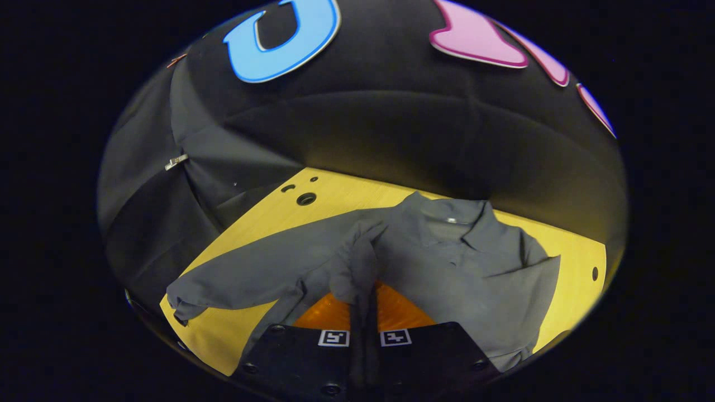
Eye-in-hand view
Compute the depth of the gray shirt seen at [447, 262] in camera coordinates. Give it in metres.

0.252 metres

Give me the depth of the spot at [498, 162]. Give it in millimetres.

223 millimetres

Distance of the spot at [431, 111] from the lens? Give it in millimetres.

208 millimetres

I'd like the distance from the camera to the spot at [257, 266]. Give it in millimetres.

281 millimetres

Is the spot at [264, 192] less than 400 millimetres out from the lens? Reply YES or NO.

NO

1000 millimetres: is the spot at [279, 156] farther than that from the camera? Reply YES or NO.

NO

